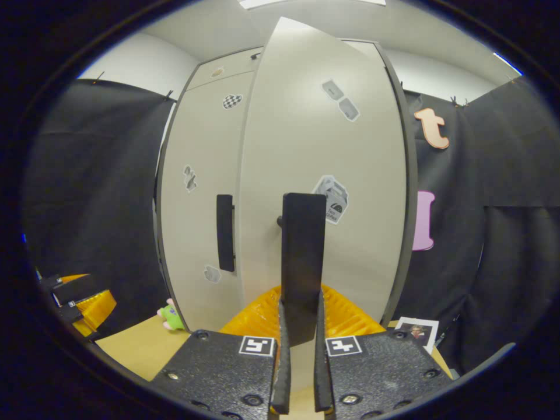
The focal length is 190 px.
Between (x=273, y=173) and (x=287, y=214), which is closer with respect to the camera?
(x=287, y=214)

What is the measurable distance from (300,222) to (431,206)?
88.3cm

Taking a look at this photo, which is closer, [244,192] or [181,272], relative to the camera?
[244,192]

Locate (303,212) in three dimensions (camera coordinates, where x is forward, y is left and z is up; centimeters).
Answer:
(11.2, -1.4, -0.1)

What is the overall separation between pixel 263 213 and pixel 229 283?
0.612 feet

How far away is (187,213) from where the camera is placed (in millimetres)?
367

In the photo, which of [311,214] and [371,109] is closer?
[311,214]

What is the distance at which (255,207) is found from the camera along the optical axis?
31.4 centimetres

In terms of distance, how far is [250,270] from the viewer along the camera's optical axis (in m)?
0.327

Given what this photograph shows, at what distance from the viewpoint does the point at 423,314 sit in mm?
656

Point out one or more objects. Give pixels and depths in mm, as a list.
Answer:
- photo card [417,331]: 386 mm

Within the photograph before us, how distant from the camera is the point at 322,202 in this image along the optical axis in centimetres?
11.1

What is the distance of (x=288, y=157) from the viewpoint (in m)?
0.294

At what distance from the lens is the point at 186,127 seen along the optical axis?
36.6 cm

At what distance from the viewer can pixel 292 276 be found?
112 millimetres

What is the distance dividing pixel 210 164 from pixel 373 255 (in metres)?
0.350

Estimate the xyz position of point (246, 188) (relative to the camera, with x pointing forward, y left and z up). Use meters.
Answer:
(0.318, 0.058, 0.042)

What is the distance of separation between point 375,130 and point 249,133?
0.727 ft
